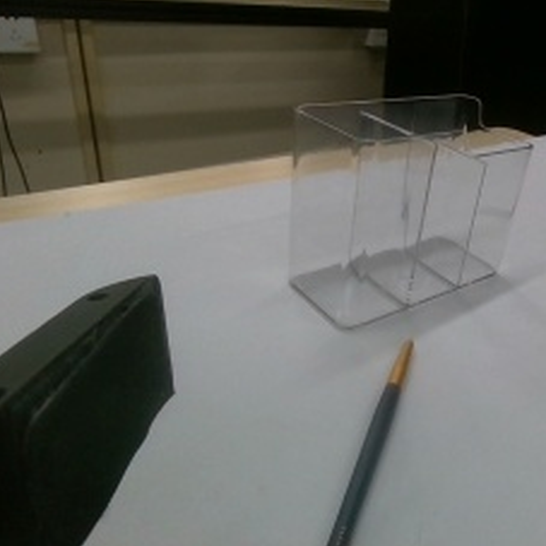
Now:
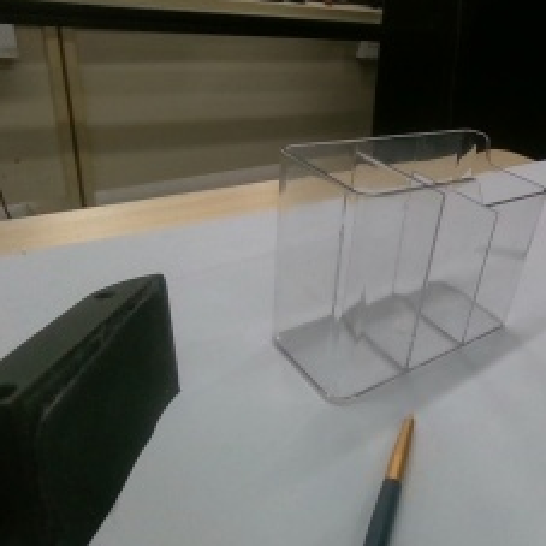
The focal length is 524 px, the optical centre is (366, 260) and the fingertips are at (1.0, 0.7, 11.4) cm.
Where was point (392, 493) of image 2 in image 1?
[392, 394]
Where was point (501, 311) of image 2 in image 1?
[494, 261]
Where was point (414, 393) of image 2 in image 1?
[414, 324]
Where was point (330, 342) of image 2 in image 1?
[340, 282]
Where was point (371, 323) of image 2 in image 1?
[374, 261]
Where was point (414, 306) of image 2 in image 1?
[413, 249]
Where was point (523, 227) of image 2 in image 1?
[510, 180]
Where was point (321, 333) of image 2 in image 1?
[331, 274]
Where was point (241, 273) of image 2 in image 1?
[257, 230]
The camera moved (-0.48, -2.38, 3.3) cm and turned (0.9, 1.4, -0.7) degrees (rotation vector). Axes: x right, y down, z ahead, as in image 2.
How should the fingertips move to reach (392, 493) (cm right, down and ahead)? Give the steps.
Match in image 1: (392, 394)
Lens distortion: small
Corrected for the turn = (392, 394) rotated by (-0.9, -1.4, 0.7) degrees = (378, 403)
Shift in y = 403 - 493 = -90 px
Pixels from centre = 403 - 260 = 143 px
Depth = (focal length * move down - pixels from centre * move ahead) / shift = (524 * (-2.38) - 143 * 3.3) / (-90) = (-1247.12 - 471.9) / (-90) = -1719.02 / (-90) = 19.1 cm
Right of the camera = (x - centre x) * depth / focal length = (392 - 366) * 19.1 / 524 = 0.9 cm
Down from the camera = (y - centre y) * depth / focal length = (493 - 260) * 19.1 / 524 = 8.5 cm
Offset = (right, down, depth) - fingertips = (0.9, 8.5, 19.1) - (1.0, 0.7, 11.4) = (-0.1, 7.8, 7.7) cm
Between the fingers? no
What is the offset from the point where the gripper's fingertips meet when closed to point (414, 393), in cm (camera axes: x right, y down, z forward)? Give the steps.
Match in image 1: (414, 324)
Lens distortion: small
Corrected for the turn = (414, 324) rotated by (-0.9, -1.4, 0.7) degrees = (400, 333)
Shift in y = 333 - 393 = -60 px
Pixels from centre = 333 - 260 = 73 px
Depth = (focal length * move down - pixels from centre * move ahead) / shift = (524 * (-2.38) - 73 * 3.3) / (-60) = (-1247.12 - 240.9) / (-60) = -1488.02 / (-60) = 24.8 cm
Right of the camera = (x - centre x) * depth / focal length = (414 - 366) * 24.8 / 524 = 2.3 cm
Down from the camera = (y - centre y) * depth / focal length = (393 - 260) * 24.8 / 524 = 6.3 cm
Offset = (right, down, depth) - fingertips = (2.3, 6.3, 24.8) - (1.0, 0.7, 11.4) = (1.3, 5.6, 13.4) cm
Between the fingers? no
